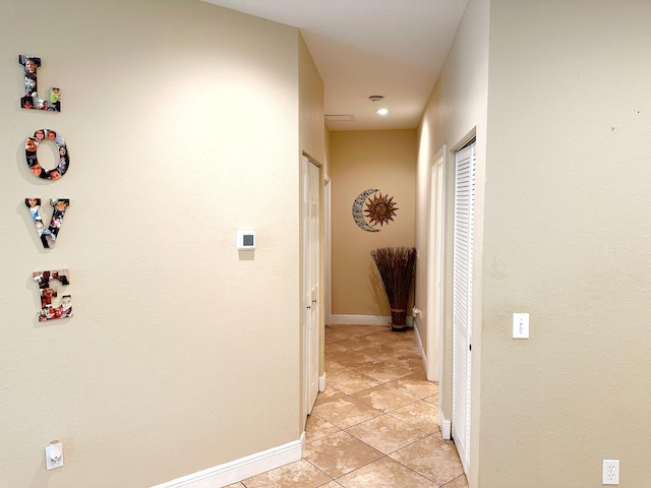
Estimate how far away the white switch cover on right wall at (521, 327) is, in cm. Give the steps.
Edges: (521, 313), (520, 339)
True span ≈ 10.8 cm
Span in the image = √((521 − 520)² + (339 − 313)²) = 26 px
Focal length ≈ 490 px
Depth = focal length × true span ÷ span in the image = 490 × 10.8 ÷ 26 = 203.5 cm
